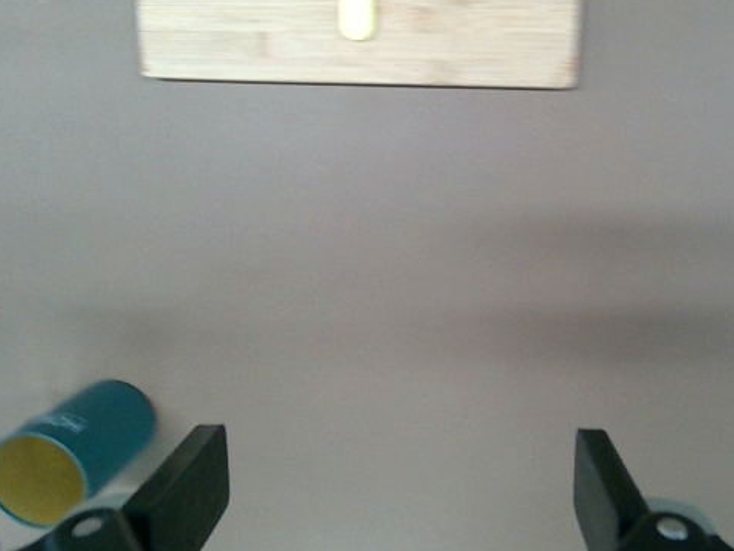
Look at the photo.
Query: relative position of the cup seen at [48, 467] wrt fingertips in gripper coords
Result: 286 mm left, 152 mm down and 262 mm forward
